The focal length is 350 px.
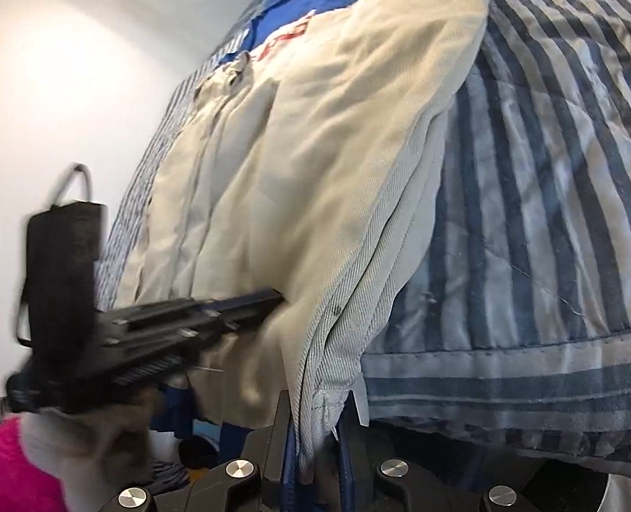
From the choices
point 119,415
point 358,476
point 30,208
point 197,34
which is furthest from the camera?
point 197,34

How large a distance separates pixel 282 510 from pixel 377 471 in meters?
0.023

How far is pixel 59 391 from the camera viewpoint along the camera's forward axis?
106mm

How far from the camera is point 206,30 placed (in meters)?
0.995

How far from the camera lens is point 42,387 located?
0.105 metres

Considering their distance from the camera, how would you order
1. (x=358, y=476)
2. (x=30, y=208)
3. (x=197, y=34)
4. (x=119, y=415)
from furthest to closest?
(x=197, y=34) → (x=30, y=208) → (x=119, y=415) → (x=358, y=476)

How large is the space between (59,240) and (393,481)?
143mm

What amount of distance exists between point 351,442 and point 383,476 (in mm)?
15

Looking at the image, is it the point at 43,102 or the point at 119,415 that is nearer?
the point at 119,415

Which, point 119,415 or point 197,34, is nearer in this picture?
point 119,415

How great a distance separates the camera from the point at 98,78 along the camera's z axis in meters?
0.677

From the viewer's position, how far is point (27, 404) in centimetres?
10.4

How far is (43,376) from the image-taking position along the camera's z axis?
0.354ft

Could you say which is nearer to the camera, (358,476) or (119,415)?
(358,476)

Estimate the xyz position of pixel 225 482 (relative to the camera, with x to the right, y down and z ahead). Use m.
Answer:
(-0.020, 0.049, 0.064)

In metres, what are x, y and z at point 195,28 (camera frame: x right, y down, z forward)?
(-0.388, -0.774, 0.957)

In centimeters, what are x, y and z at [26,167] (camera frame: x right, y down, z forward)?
(-57.9, -20.7, 52.5)

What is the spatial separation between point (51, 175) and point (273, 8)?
56.6cm

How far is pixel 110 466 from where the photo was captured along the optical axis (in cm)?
14.0

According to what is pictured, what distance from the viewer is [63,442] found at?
0.425ft

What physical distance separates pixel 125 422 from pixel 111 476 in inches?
1.47

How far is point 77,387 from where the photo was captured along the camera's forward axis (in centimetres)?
11.0

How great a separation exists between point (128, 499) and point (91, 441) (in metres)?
0.117
